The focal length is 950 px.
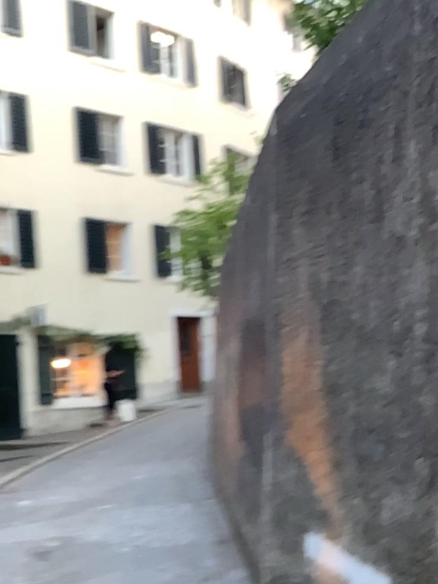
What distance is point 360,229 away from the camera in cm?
398

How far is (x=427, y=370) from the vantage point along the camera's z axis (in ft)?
10.9

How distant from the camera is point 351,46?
169 inches

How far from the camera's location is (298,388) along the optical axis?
4596mm

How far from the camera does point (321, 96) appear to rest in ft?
15.2

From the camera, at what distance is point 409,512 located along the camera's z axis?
3377 mm

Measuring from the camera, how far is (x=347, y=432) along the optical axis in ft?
13.2

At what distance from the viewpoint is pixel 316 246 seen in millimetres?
4451
